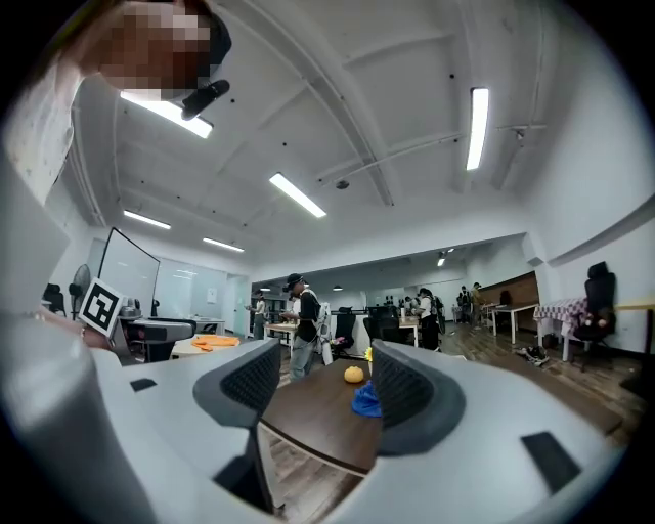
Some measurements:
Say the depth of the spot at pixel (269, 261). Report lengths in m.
5.123
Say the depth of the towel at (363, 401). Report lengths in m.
0.462
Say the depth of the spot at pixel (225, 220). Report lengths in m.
3.933
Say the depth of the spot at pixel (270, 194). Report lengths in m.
3.244
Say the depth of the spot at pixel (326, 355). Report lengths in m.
1.701
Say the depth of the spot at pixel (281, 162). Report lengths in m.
2.432
